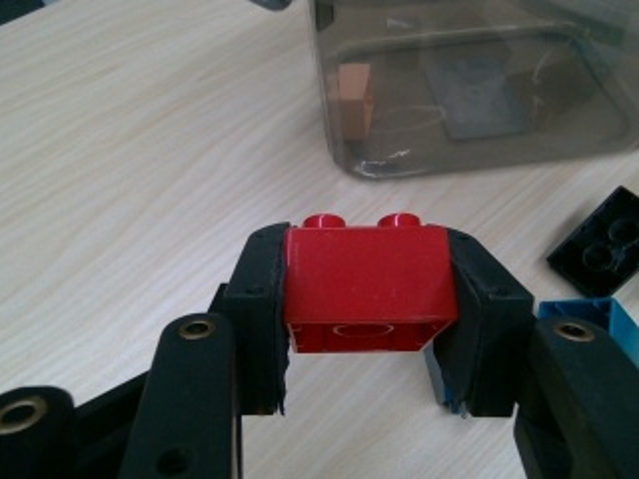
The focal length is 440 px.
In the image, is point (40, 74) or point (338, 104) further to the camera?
point (40, 74)

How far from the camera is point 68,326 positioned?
0.714 feet

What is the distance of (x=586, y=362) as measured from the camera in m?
0.063

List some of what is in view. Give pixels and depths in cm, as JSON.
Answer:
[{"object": "red brick", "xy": [368, 288], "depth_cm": 8.5}]

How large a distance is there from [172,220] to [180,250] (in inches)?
0.83

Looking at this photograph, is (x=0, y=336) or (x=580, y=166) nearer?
(x=0, y=336)

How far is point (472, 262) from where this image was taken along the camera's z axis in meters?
0.086

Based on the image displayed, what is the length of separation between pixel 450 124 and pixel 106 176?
0.202 metres

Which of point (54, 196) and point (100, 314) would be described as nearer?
point (100, 314)

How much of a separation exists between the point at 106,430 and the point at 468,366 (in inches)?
2.40

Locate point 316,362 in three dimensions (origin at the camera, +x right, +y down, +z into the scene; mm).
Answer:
(-1, 57, 203)

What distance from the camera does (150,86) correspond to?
0.997ft

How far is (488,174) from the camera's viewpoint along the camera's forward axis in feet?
0.828

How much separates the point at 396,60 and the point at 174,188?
15.1 cm

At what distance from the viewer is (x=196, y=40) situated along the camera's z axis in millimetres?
327

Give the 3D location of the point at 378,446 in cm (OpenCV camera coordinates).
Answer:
(2.5, 8.8, 18.4)

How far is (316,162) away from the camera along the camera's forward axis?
262 millimetres

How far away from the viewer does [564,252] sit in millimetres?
212
